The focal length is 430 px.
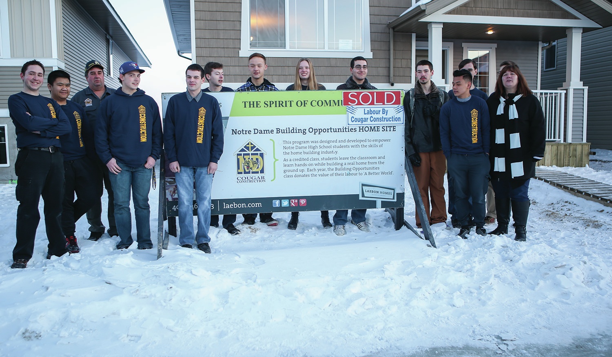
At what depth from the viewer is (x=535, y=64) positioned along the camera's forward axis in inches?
502

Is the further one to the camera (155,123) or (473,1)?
(473,1)

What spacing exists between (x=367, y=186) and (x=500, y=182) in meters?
1.53

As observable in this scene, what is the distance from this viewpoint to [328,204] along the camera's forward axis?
16.1 feet

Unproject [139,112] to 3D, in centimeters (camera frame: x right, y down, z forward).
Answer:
(-173, -68, 448)

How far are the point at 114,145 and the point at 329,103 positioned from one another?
91.3 inches

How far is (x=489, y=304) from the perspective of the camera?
3.20 meters

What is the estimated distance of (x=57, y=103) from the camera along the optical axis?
14.5ft

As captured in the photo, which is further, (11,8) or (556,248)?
(11,8)

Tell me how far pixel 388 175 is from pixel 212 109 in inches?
82.7

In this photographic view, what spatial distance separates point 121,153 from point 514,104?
167 inches

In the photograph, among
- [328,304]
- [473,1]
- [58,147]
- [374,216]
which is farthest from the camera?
[473,1]

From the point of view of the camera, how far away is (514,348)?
2648 mm

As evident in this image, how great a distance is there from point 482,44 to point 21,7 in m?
12.3

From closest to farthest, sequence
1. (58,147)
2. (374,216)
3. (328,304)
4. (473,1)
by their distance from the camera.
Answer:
(328,304) → (58,147) → (374,216) → (473,1)

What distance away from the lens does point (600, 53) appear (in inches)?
671

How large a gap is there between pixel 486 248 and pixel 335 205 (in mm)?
1634

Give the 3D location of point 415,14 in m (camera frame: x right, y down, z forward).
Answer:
(2.45, -3.66, 9.64)

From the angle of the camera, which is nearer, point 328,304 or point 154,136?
point 328,304

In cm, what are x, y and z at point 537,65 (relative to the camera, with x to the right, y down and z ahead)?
(687, -337, 1280)

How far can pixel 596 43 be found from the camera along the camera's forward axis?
17203 millimetres

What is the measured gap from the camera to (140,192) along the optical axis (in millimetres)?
4621

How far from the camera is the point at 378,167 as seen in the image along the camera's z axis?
496 cm
